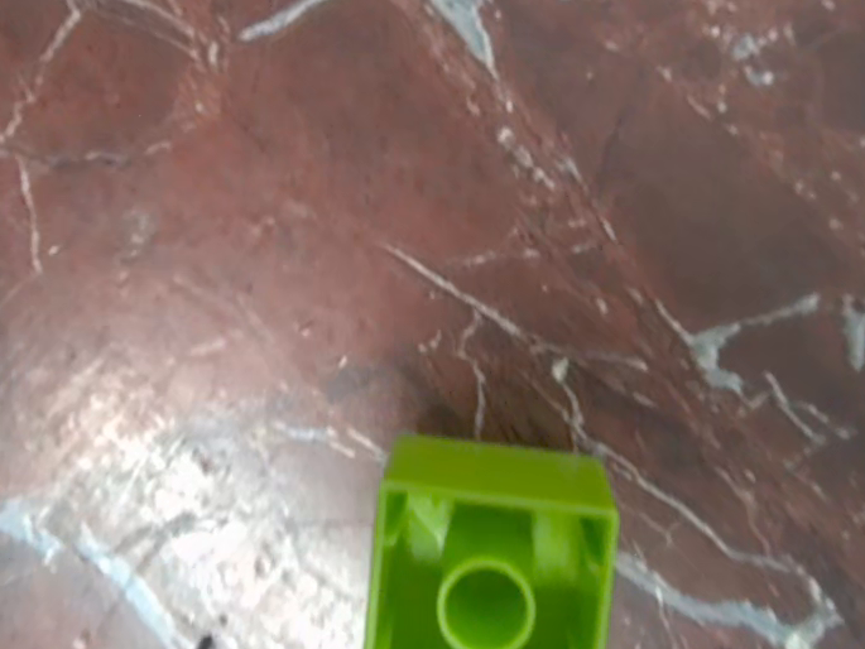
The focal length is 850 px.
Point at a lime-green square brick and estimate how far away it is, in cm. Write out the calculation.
Location: (495, 522)
Opposite edges: (373, 580), (609, 607)
Size in pixels = sqrt((609 - 373)**2 + (607 - 580)**2) = 238 px
Actual size ~ 3.2 cm
Distance from the camera = focal length * actual size / size in pixels = 850 * 3.2 / 238 = 11.4 cm
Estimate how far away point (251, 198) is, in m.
0.14
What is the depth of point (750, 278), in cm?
13.1
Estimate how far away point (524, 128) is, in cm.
13.1
